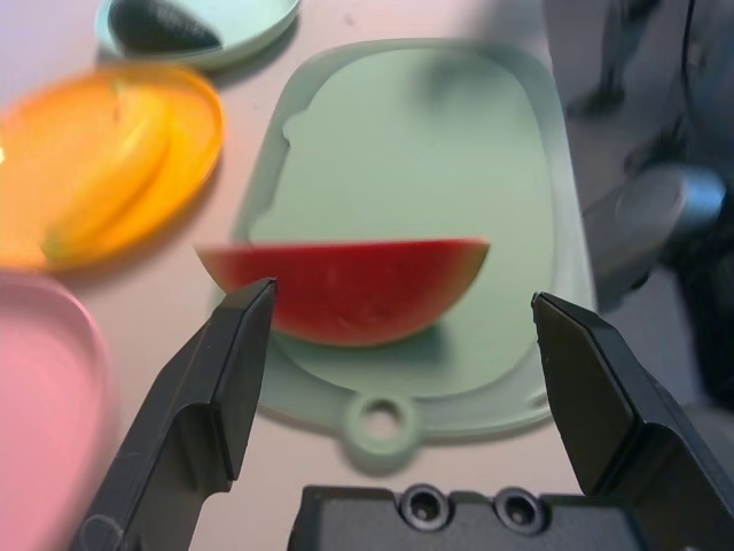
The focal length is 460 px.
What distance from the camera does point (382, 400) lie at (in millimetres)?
225

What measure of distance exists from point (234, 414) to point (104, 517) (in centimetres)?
3.0

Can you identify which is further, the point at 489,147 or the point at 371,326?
the point at 489,147

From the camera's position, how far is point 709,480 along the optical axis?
6.7 centimetres

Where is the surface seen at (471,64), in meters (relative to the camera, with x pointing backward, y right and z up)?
(-0.353, 0.082, 0.167)

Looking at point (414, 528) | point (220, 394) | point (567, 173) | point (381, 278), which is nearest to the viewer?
point (414, 528)

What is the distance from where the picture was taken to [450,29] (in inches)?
15.29

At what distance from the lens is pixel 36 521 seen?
0.666 feet

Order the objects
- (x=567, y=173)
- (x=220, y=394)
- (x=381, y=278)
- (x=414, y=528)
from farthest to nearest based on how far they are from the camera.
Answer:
(x=567, y=173)
(x=381, y=278)
(x=220, y=394)
(x=414, y=528)

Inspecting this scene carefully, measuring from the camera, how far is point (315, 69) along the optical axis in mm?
383

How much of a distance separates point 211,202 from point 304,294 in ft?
0.474

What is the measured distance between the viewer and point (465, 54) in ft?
1.189

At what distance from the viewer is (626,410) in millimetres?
80

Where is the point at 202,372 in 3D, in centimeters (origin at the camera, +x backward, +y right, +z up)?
(-8.4, -3.0, -1.7)

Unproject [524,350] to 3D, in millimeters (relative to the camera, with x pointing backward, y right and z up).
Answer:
(-229, 80, -37)

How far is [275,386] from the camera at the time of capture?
24.1 cm

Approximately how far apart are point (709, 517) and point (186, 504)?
0.084 meters

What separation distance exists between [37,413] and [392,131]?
0.907 ft

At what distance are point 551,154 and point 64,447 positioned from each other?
0.322 metres

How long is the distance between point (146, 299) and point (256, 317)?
0.672 feet

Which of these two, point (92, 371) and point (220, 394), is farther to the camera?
point (92, 371)

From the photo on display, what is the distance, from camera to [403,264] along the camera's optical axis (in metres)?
0.197

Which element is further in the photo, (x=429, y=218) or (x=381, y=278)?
(x=429, y=218)
